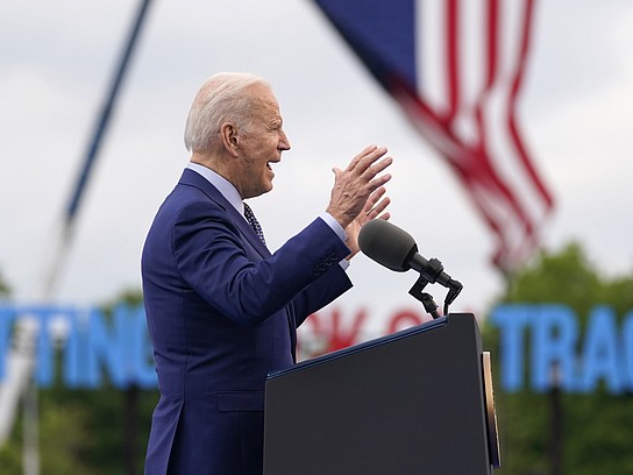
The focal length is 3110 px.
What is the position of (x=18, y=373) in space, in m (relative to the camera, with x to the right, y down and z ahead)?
(-6.93, 3.15, 72.14)

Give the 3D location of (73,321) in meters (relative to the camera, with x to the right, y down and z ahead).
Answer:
(-5.73, 1.99, 73.38)

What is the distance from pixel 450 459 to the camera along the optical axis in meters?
6.78

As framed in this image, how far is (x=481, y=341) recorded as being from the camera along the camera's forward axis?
7096 millimetres

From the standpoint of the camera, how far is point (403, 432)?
6.83 metres

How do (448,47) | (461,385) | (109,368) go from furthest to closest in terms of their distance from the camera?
(109,368)
(448,47)
(461,385)

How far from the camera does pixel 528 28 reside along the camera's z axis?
58.1m

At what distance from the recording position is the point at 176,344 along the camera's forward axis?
298 inches

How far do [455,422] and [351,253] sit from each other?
0.95 metres

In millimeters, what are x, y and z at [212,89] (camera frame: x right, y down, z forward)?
(-264, -376, 7867)

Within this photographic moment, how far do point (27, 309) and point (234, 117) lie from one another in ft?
209

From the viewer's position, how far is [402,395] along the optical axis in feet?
22.4

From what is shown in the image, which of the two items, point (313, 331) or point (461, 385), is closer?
point (461, 385)

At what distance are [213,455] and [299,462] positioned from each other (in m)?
0.55

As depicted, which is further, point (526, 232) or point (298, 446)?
point (526, 232)

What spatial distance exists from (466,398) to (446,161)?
183 ft

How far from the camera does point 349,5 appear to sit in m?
63.8

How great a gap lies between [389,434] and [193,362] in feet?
2.70

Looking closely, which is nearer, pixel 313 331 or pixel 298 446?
pixel 298 446

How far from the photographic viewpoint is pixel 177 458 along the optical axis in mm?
7508

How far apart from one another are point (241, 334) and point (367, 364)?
74cm

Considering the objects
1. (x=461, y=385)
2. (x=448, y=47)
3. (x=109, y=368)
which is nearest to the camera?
(x=461, y=385)

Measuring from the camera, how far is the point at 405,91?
205 feet
